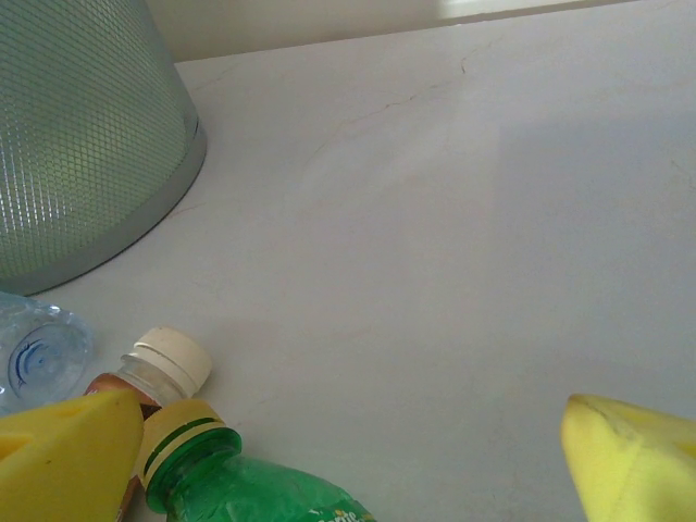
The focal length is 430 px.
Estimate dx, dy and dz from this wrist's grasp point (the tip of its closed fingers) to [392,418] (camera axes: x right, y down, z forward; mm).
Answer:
(16, 27, 71)

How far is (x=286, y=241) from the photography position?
0.781 ft

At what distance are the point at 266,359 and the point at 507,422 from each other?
10.3cm

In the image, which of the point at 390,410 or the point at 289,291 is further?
the point at 289,291

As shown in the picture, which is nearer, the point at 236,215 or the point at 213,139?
the point at 236,215

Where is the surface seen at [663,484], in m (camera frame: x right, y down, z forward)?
(0.049, 0.035, 0.066)

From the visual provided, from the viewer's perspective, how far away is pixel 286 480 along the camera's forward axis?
0.12m

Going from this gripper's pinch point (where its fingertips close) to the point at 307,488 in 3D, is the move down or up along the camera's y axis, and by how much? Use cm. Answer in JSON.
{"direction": "down", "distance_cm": 2.8}

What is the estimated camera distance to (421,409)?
165 mm

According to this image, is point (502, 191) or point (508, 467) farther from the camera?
point (502, 191)

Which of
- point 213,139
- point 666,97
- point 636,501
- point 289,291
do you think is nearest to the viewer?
point 636,501

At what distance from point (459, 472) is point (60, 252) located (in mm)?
233

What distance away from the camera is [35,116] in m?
0.20

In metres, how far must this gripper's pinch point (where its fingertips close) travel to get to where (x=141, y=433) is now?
0.05

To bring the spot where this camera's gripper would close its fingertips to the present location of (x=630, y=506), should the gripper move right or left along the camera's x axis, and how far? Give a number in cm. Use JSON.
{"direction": "right", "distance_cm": 4.8}

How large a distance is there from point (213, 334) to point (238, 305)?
0.74 inches

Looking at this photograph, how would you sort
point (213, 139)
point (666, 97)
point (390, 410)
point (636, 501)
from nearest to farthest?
point (636, 501)
point (390, 410)
point (666, 97)
point (213, 139)

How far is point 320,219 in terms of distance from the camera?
0.802ft

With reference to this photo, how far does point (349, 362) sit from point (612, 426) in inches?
4.59

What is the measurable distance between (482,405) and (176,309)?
155mm

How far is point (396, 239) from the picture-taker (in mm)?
223

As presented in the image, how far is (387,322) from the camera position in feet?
0.63

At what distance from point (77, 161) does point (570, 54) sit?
1.066 feet

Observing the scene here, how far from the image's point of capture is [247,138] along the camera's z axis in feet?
1.04

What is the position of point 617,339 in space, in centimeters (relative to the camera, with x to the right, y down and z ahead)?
(10.6, 3.1, 16.6)

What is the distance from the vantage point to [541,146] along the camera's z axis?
24.7 centimetres

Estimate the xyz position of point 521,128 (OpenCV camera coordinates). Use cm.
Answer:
(10.8, -8.1, 26.0)
